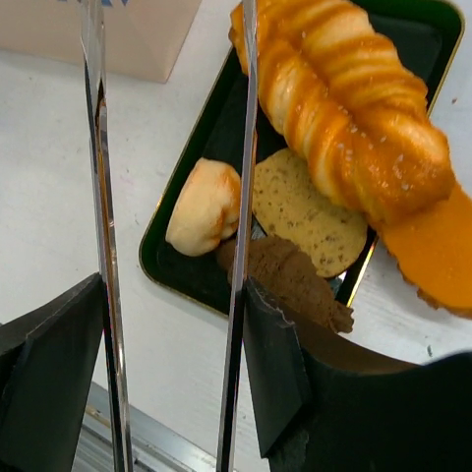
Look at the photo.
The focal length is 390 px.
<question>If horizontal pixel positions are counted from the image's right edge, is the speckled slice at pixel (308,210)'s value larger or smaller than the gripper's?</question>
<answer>smaller</answer>
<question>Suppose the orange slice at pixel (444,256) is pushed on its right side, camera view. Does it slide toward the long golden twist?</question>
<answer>yes</answer>
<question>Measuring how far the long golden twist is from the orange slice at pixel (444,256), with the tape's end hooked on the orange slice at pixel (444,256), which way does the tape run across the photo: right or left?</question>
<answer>left</answer>
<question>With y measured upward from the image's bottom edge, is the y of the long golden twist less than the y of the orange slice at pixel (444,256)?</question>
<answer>no</answer>
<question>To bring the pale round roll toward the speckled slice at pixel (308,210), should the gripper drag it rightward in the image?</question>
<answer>yes</answer>
